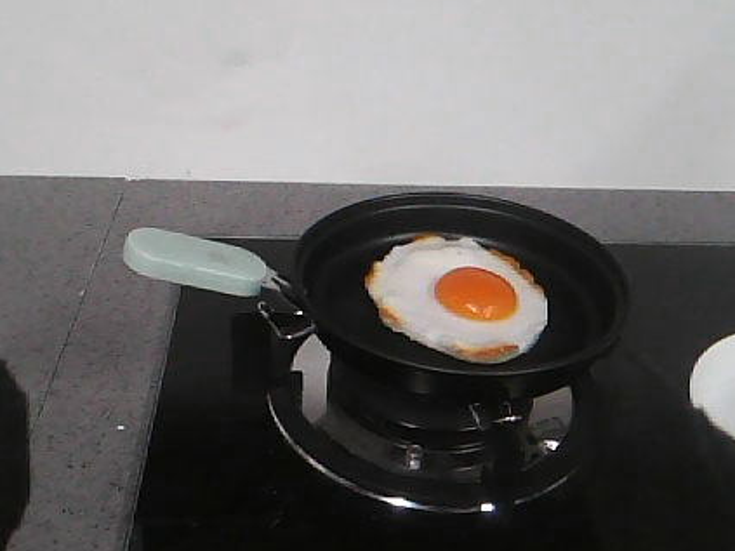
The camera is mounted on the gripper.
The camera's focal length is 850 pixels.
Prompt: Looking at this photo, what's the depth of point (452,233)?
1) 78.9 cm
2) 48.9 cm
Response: 2

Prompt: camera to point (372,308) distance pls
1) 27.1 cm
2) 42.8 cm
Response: 2

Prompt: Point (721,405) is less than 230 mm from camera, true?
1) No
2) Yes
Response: 1

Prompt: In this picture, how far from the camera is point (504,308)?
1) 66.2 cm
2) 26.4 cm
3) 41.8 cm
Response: 3

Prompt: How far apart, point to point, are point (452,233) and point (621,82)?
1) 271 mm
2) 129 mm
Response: 1

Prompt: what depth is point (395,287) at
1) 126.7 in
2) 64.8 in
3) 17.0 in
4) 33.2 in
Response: 3

